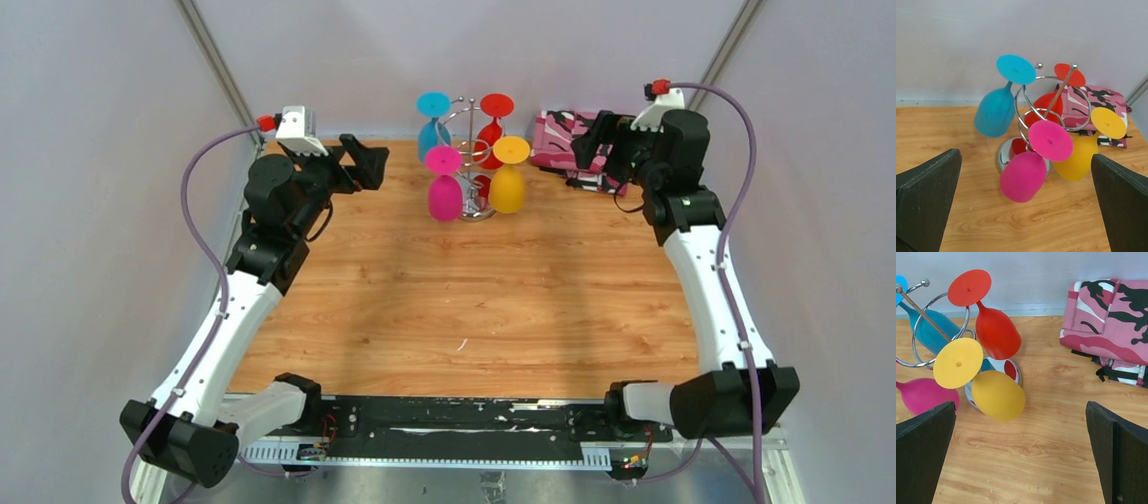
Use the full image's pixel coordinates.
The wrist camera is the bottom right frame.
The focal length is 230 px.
| the rack located at 921,311 left or right of hand | left |
| the rack located at 921,311 distance along gripper axis | 20.9 centimeters |
